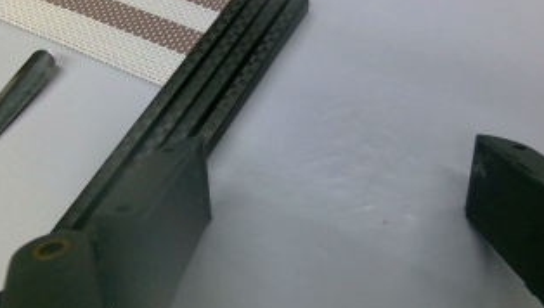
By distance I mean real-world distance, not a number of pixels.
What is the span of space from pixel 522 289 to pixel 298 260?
0.184 feet

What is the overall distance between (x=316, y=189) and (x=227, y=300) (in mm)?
36

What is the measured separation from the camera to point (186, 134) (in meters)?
0.11

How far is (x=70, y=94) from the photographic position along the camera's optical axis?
128mm

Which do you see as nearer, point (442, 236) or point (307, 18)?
point (442, 236)

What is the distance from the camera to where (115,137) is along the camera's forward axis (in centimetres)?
11.9

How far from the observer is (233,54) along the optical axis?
0.12m

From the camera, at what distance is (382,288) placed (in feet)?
0.31

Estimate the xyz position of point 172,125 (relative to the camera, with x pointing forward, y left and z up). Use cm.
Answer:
(11.5, 2.9, 0.9)

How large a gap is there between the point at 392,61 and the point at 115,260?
0.333 ft

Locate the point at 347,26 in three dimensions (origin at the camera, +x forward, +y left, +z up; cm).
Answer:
(13.2, -2.7, 4.6)

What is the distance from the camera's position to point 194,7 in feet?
0.46

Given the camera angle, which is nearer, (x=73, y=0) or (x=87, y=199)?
(x=87, y=199)

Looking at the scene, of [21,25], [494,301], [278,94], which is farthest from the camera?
[21,25]

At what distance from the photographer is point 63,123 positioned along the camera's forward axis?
123mm

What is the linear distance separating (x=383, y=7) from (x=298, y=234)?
90 mm

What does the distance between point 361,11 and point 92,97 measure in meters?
0.10

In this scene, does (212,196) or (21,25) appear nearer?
(212,196)

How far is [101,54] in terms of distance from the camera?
13.4cm

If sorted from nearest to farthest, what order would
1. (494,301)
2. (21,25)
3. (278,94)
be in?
(494,301) → (278,94) → (21,25)

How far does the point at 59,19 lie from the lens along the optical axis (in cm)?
14.4

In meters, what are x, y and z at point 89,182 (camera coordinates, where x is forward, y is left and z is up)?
(0.109, 0.050, -0.008)

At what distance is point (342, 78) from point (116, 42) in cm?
8.1
